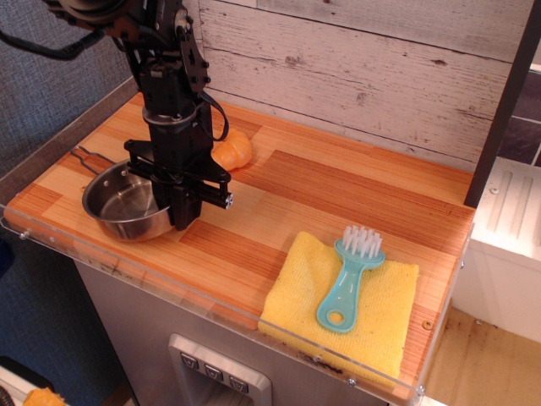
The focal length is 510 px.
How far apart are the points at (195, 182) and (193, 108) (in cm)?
6.2
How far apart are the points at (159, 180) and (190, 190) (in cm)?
2.9
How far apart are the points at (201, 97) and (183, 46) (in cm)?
6.7
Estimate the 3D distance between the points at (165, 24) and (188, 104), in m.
0.079
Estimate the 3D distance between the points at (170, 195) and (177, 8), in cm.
16.2
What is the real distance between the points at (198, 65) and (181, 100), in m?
0.028
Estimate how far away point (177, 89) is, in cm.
36.1
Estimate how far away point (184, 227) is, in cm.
43.8
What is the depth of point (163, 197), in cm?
42.7
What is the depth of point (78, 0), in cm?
25.9
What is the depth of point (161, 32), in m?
0.312
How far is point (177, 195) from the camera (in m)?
0.415
